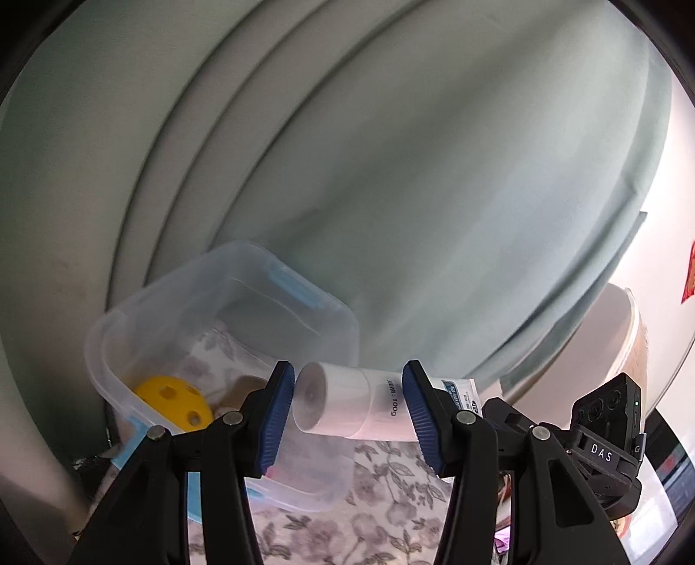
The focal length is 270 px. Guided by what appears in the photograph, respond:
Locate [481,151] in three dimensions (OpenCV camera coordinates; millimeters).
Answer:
(179, -193, 278)

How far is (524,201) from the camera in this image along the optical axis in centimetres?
30.2

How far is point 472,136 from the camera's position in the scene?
0.890 ft

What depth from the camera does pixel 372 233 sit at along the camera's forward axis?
1.149ft

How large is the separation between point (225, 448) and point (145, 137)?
200 millimetres

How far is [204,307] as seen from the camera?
0.344 metres

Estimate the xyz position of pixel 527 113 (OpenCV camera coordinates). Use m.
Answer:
(0.257, -0.261, 0.241)

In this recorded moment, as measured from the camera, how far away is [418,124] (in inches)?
10.98

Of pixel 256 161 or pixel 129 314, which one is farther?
pixel 256 161

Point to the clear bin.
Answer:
(217, 313)

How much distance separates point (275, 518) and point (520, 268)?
18.84 inches

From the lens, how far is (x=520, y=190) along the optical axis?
29.6cm

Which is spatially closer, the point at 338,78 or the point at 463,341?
the point at 338,78

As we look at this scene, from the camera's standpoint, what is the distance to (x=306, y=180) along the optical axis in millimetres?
321

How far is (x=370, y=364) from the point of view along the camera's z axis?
1.526 feet

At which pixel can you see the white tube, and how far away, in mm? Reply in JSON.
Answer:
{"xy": [369, 411], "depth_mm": 108}

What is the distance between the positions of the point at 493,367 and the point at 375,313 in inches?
10.40

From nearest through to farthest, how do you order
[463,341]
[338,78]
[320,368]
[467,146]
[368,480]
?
1. [320,368]
2. [338,78]
3. [467,146]
4. [368,480]
5. [463,341]

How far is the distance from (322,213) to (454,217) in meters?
0.179
